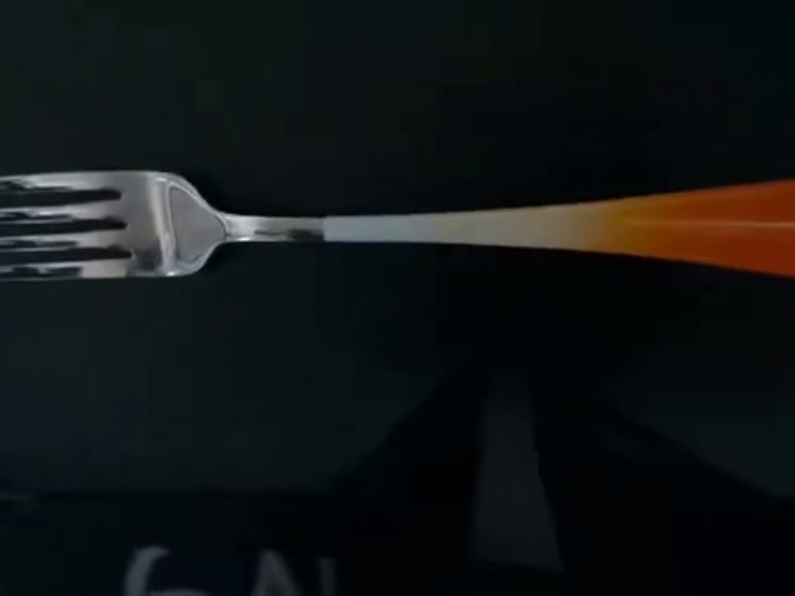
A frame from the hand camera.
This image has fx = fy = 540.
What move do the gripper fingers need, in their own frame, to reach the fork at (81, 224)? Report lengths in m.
0.086m to the left, then 0.034m up, then 0.007m forward
